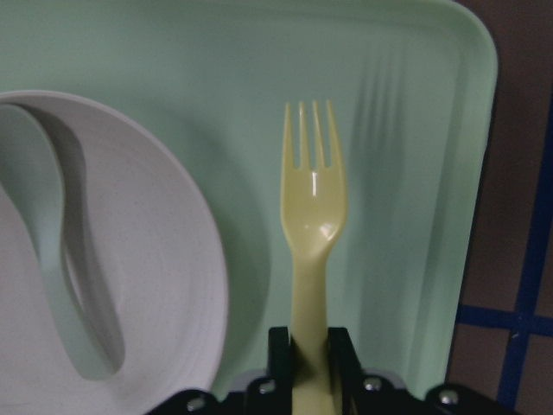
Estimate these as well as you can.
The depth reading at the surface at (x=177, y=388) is 207 millimetres.
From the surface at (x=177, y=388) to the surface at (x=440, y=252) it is 152 millimetres.
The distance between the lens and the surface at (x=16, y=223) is 224 millimetres.
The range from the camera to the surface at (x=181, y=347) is 213 millimetres.
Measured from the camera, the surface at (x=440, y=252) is 205 millimetres away.
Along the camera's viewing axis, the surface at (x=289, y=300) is 215 millimetres out.
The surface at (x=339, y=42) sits 209 millimetres from the camera.
